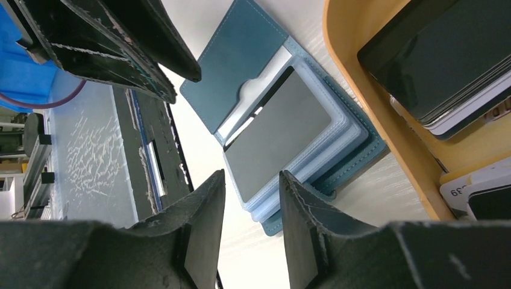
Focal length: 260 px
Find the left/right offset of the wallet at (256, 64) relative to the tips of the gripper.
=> 0.3 cm to the right
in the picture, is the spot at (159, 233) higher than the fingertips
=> no
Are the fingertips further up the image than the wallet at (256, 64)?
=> no
